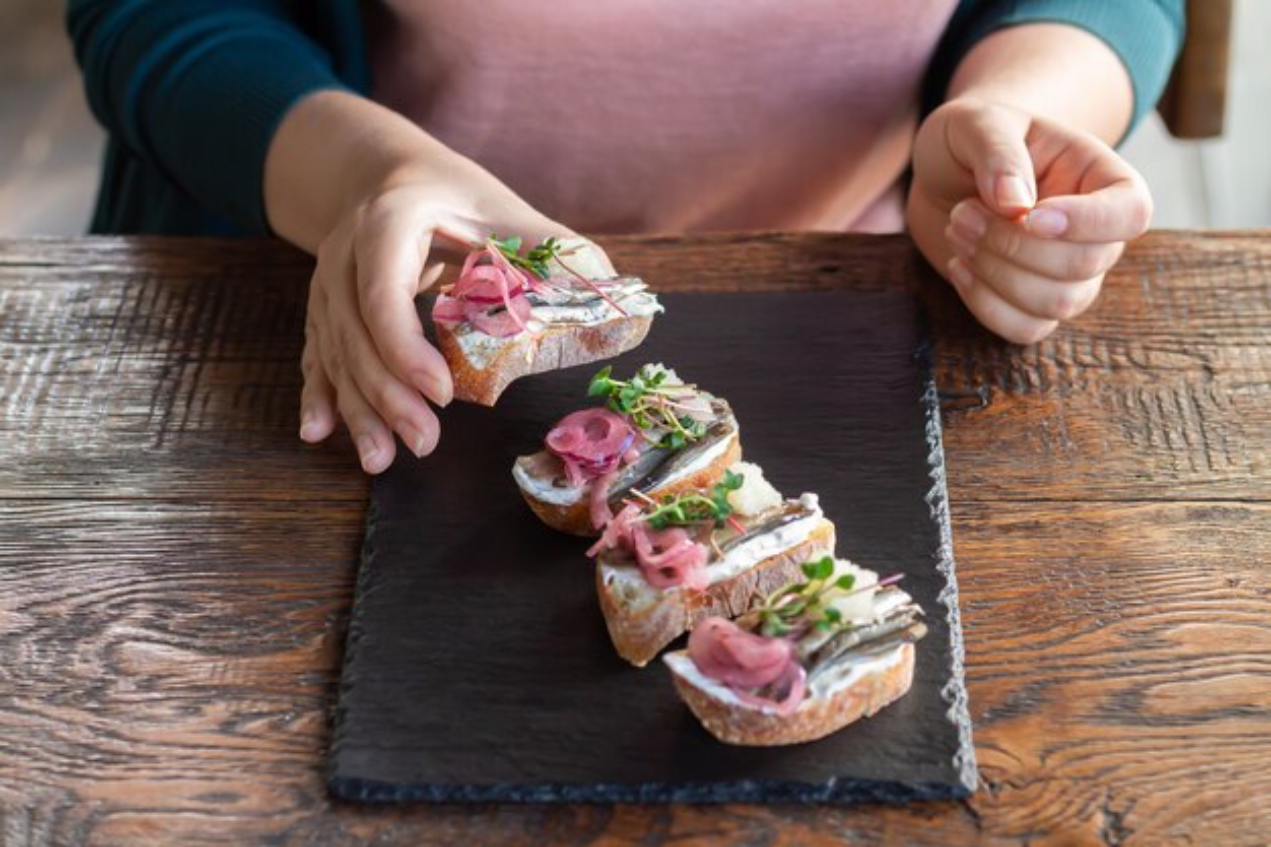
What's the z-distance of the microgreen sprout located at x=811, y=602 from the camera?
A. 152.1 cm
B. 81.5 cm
B
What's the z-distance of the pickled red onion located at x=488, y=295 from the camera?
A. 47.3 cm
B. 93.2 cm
B
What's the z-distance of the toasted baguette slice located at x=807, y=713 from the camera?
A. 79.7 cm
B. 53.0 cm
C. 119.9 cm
A
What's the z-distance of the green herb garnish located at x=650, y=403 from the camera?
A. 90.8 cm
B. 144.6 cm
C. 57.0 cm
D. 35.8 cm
A
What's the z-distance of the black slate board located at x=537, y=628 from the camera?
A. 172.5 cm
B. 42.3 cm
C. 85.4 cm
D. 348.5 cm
C
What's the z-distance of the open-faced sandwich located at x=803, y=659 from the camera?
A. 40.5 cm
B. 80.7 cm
B
